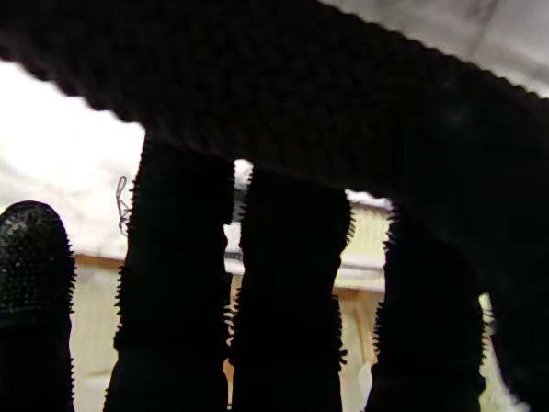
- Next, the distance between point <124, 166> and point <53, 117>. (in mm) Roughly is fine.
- Just about 49 millimetres.
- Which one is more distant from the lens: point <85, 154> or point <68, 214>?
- Point <68, 214>, it's more distant.
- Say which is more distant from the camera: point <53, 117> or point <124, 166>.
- Point <124, 166> is further.
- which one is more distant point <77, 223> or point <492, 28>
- I'd go with point <77, 223>.
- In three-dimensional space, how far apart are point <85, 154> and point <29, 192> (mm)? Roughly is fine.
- About 82 millimetres.
